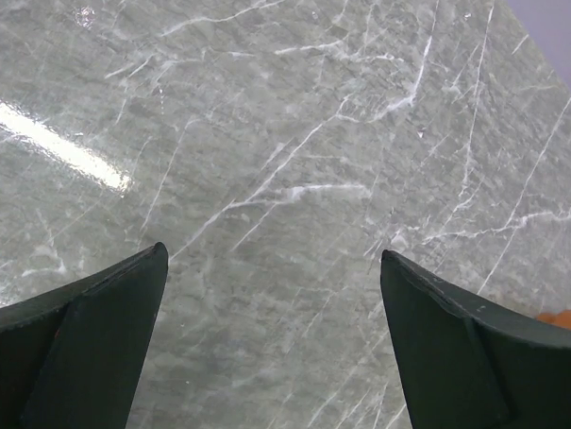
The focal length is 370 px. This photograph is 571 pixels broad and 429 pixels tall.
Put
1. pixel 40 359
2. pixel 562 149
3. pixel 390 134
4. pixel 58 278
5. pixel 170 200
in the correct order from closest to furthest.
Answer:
pixel 40 359 → pixel 58 278 → pixel 170 200 → pixel 390 134 → pixel 562 149

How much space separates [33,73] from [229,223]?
17.2 centimetres

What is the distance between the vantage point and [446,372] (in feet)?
0.29

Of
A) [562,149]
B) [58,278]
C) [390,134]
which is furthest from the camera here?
[562,149]

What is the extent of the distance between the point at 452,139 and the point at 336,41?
195 mm

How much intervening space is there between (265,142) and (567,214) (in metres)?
0.55

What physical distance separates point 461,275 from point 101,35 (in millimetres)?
444

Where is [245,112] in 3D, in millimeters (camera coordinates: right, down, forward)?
(-34, -88, 321)

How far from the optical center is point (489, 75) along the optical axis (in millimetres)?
503

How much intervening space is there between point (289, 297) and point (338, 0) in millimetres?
304

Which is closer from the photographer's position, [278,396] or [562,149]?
[278,396]

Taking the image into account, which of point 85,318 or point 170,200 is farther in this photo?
point 170,200

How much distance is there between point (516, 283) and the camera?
50.7cm

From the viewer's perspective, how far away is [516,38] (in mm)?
542

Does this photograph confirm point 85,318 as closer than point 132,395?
Yes

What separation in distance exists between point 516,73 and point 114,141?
0.56 meters

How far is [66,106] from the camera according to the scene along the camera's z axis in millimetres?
255

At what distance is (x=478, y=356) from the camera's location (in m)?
0.07

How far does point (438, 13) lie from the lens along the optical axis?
1.500ft

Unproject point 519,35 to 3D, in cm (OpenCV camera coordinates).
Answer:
(35.3, -26.9, 54.7)

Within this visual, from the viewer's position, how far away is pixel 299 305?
33.7cm

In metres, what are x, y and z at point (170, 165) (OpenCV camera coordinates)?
(-0.089, -0.038, 0.287)

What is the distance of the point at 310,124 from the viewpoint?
1.159 feet
